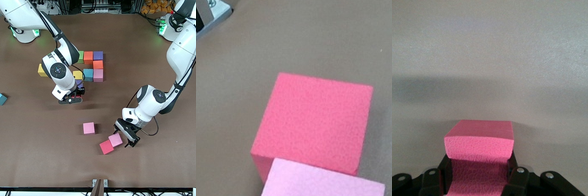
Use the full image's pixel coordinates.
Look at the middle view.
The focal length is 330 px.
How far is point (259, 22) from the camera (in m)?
0.321
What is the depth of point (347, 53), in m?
0.291
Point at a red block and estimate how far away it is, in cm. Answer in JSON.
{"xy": [317, 121], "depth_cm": 19.2}
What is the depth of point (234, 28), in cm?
32.0
